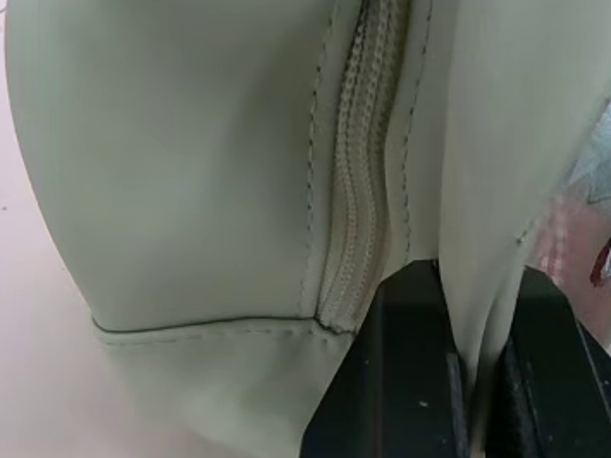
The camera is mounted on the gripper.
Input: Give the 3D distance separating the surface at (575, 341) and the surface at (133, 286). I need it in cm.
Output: 7.3 cm
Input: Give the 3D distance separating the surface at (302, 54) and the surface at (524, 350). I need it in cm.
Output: 4.8 cm
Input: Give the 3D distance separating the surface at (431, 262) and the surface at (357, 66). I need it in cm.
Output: 2.7 cm
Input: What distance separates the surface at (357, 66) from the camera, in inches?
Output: 3.5 in
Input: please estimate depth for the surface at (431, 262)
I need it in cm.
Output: 8.6 cm
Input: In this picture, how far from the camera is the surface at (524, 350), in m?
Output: 0.065 m
